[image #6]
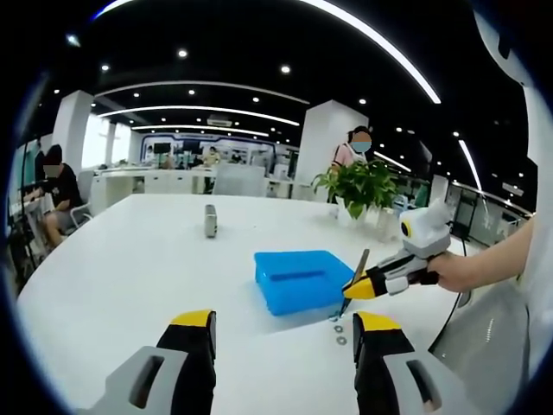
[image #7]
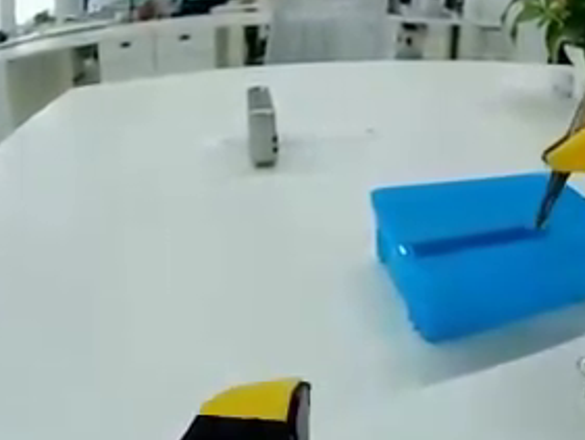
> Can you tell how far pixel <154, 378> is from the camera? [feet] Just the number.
0.8
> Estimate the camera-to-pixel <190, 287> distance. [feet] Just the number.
1.1
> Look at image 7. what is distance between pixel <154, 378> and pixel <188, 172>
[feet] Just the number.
1.0
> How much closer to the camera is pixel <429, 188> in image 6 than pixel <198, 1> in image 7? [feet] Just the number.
10.7
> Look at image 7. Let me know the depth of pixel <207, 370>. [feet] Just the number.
0.9
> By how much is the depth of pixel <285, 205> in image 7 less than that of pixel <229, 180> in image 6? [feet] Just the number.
3.8
